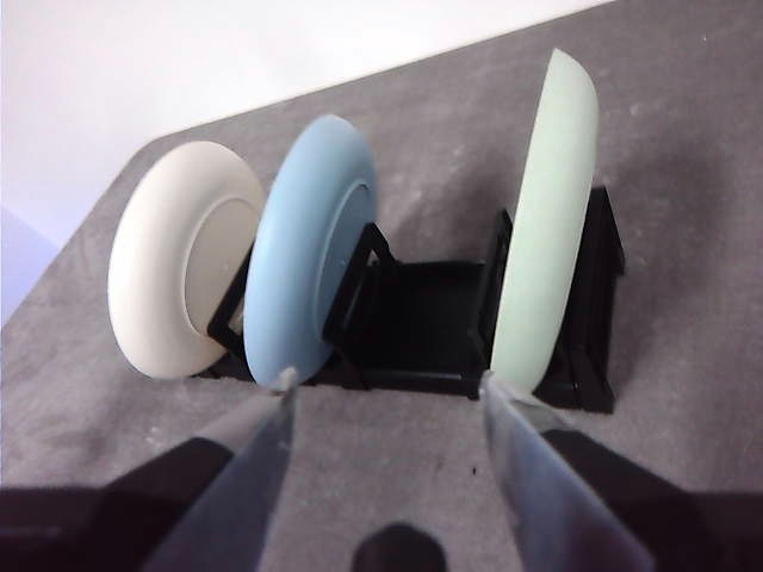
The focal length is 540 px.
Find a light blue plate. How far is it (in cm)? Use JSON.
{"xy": [322, 201], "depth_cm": 31.3}
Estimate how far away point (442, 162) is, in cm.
55.5
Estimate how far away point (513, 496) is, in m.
0.110
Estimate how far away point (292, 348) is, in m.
0.335
